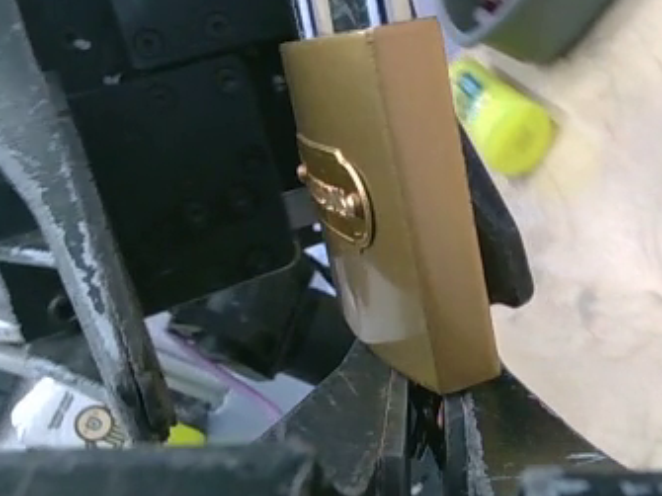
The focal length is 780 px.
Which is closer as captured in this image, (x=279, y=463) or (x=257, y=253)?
(x=279, y=463)

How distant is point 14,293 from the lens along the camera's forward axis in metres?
0.163

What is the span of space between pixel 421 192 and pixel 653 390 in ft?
0.855

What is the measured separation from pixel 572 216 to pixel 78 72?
1.042 ft

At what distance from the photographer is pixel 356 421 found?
88 mm

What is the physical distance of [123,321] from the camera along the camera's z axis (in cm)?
12.6

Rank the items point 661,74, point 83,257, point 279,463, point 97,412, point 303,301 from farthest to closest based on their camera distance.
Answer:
point 97,412, point 303,301, point 661,74, point 83,257, point 279,463

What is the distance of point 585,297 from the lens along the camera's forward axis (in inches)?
14.89

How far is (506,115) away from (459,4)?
6.93 inches

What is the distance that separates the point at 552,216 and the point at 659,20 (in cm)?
12.9

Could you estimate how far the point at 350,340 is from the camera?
52.3cm

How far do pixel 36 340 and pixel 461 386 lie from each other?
0.101 metres

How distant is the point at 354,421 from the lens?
3.46 inches

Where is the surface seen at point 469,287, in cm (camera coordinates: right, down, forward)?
(1.7, 0.5, 9.4)

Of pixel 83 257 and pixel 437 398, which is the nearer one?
pixel 437 398

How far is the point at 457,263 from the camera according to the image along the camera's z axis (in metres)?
0.092

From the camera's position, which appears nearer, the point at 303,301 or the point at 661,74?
the point at 661,74

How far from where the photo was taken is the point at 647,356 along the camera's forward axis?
0.321 m

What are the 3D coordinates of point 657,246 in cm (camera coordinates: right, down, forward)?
(15.1, -0.1, 34.4)

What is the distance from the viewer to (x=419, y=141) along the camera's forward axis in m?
0.087

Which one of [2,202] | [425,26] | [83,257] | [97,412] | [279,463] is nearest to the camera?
[279,463]

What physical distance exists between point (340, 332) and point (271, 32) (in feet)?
1.205

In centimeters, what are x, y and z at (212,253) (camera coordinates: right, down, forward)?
(-2.6, 0.1, 17.6)
